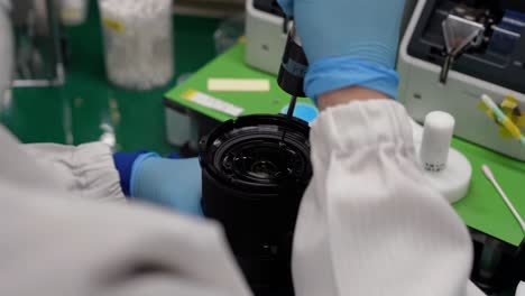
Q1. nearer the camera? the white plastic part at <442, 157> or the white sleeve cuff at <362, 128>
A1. white sleeve cuff

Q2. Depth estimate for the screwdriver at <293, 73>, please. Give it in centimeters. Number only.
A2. 91.0

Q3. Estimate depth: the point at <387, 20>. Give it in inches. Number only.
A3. 34.7

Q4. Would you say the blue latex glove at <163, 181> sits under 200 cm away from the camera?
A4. Yes

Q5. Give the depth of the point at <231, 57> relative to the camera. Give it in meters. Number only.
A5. 1.371

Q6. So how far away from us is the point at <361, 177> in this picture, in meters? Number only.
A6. 0.805

